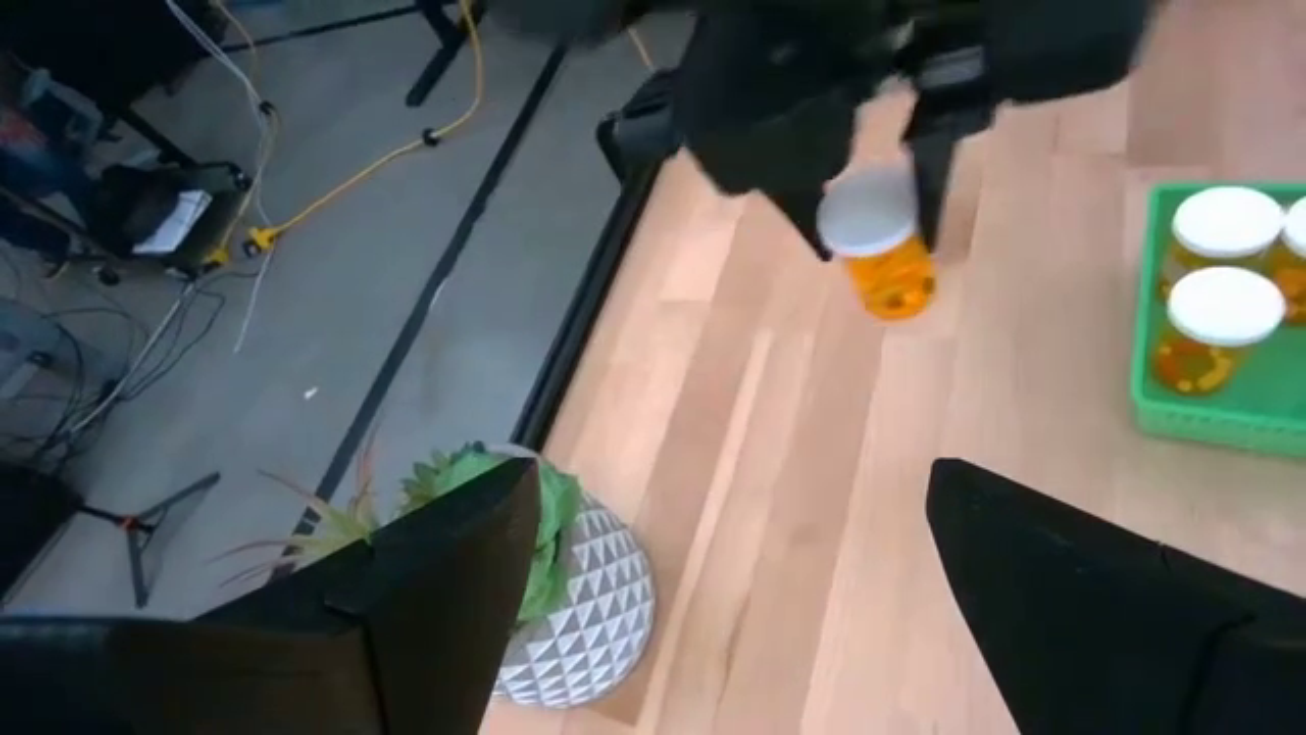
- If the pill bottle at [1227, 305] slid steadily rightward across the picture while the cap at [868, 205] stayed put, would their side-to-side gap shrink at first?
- No
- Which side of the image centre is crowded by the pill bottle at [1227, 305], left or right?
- Right
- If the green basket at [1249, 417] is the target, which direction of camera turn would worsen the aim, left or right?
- Left
